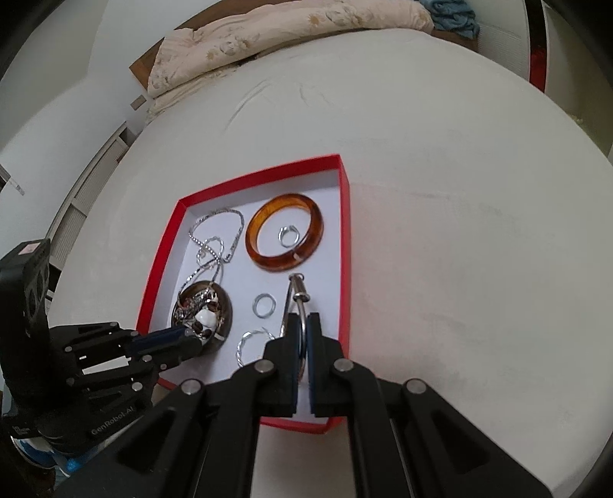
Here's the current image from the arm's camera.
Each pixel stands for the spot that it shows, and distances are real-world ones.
Going straight from the point at (341,298) to the point at (480,282) covers 0.107 m.
Measured from the camera, the farther of the point at (241,389) and the point at (341,298) is the point at (341,298).
The distance from the camera to the point at (254,326) is 0.183 m.
The point at (253,309) has a depth from the camera of 0.189 m.
